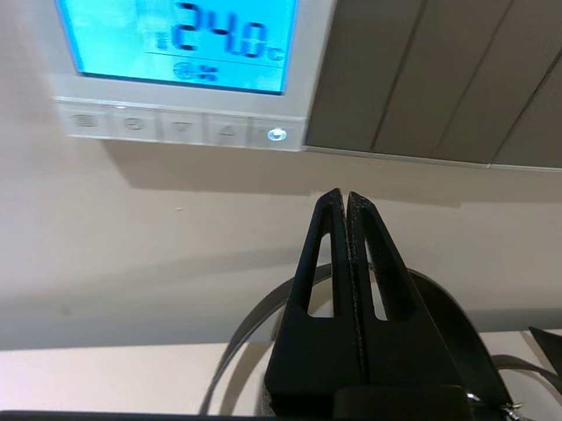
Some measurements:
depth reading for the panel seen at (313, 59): 12 cm.
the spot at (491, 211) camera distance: 22 cm.
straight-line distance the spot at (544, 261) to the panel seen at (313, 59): 25 cm.
